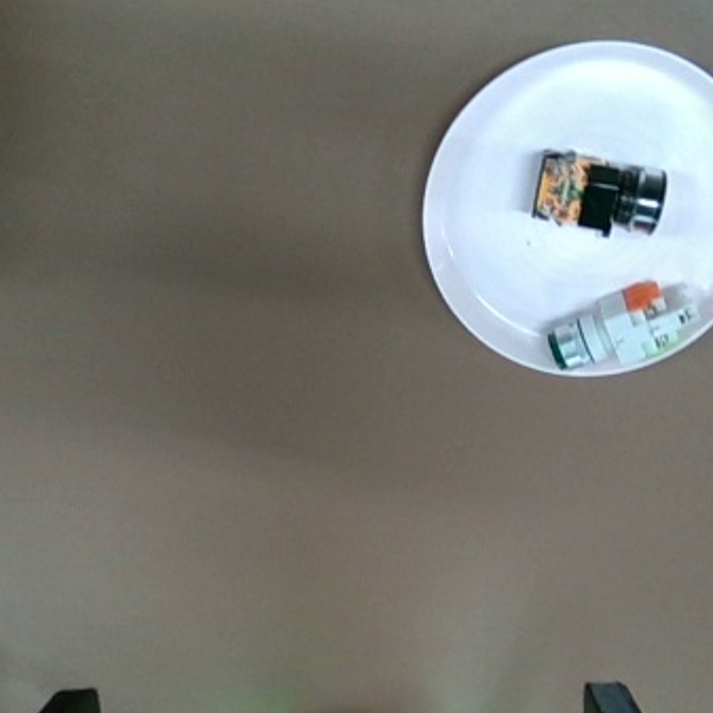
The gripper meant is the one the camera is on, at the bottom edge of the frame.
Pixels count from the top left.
What's the offset between my fingertips and the white plate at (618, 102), per axis of my own frame? A rough figure will do. Write numbers in words.
Right one hundred thirty-one millimetres / up one hundred eighty-six millimetres / forward two hundred eighty-eight millimetres
